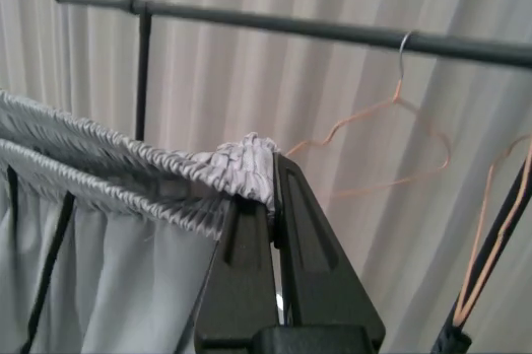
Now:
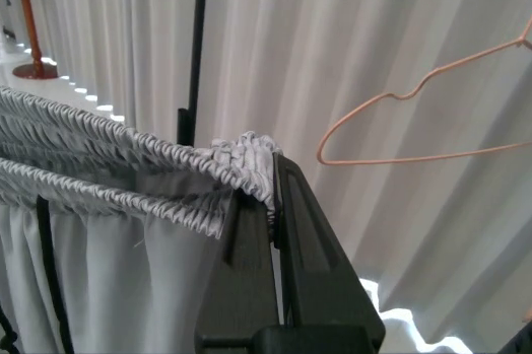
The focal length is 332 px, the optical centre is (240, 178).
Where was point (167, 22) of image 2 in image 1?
[105, 92]
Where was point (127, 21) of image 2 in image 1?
[64, 91]
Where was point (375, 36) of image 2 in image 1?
[295, 101]
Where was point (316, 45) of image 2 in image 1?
[247, 110]
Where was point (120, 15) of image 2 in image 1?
[56, 85]
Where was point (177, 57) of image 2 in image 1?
[116, 123]
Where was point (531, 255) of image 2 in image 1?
[447, 280]
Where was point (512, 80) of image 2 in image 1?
[406, 134]
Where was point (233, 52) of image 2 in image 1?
[171, 117]
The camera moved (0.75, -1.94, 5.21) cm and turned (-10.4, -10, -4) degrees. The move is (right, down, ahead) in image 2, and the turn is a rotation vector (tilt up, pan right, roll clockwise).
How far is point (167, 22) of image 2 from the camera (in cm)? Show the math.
Match in image 1: (105, 92)
Lens distortion: small
Corrected for the turn = (105, 92) rotated by (10.4, 10, 4) degrees = (170, 23)
Parallax in x = 170 - 167 = 3 px, too small to triangulate
Depth by eye ~ 171.0 cm
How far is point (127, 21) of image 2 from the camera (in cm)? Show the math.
Match in image 1: (64, 91)
Lens distortion: small
Corrected for the turn = (64, 91) rotated by (10.4, 10, 4) degrees = (132, 21)
Parallax in x = 132 - 127 = 5 px, too small to triangulate
Depth by eye ~ 191.7 cm
